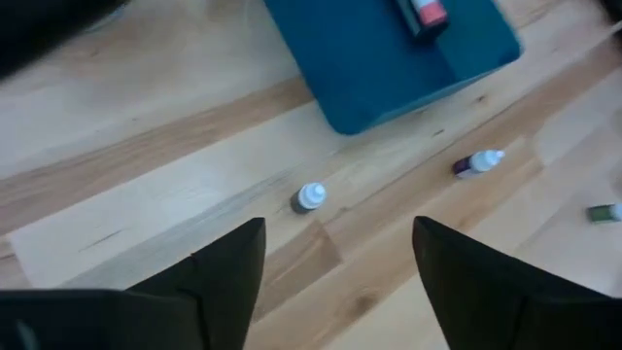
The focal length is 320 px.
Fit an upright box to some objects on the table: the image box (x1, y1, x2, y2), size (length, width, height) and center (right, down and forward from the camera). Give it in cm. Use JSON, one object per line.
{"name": "small white-capped bottle", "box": [291, 183, 327, 214], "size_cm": [1.7, 1.5, 4.4], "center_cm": [-0.3, 1.8, 23.4]}
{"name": "small white-capped bottle", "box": [452, 150, 505, 179], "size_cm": [1.8, 1.6, 4.3], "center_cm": [15.3, -0.8, 29.0]}

